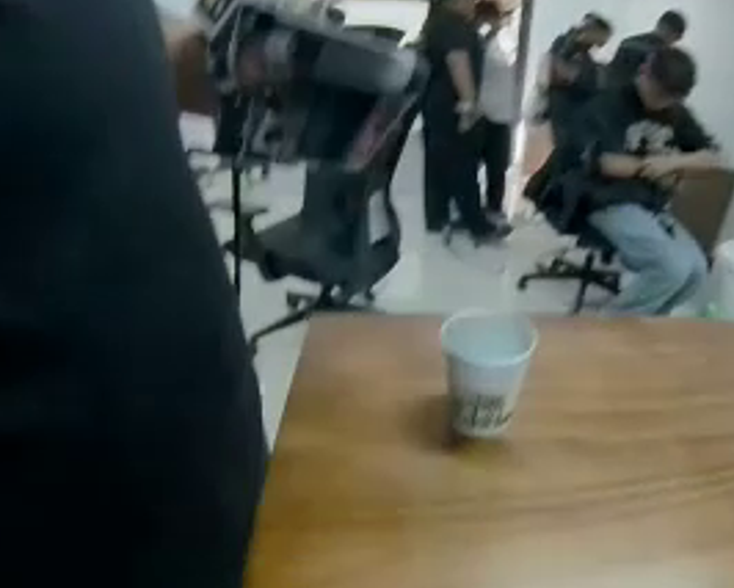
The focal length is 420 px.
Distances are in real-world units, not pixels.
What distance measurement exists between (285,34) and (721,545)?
474 millimetres

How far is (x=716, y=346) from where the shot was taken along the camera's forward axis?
409 millimetres

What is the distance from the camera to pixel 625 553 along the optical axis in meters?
0.208

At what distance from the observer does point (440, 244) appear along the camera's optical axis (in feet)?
8.878

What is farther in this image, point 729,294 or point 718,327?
point 729,294

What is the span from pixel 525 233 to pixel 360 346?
2.700 metres

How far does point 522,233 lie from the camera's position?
286.2 centimetres

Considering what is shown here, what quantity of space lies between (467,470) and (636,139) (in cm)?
173.1

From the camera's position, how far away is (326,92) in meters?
0.296

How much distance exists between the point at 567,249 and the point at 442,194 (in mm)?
875

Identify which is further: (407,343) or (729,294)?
(729,294)

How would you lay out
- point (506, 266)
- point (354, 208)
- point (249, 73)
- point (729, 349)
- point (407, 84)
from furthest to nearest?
point (506, 266)
point (354, 208)
point (729, 349)
point (249, 73)
point (407, 84)

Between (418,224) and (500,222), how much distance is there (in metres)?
0.588

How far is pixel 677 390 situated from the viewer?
1.134 ft

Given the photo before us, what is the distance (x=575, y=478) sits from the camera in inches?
10.69

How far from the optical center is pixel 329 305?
69.28 inches

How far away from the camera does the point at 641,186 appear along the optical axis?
1499mm

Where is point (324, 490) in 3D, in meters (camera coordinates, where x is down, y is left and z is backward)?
(0.141, 0.037, -0.292)

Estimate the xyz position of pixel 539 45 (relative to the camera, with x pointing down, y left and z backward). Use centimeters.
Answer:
(-282.2, -169.2, -421.7)

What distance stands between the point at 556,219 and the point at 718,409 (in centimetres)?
168.8

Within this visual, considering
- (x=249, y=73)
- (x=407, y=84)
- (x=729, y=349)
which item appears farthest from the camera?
(x=729, y=349)

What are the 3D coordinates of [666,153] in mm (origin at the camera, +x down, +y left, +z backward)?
(-656, -1173, -1458)

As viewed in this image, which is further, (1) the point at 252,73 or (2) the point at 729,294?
(2) the point at 729,294
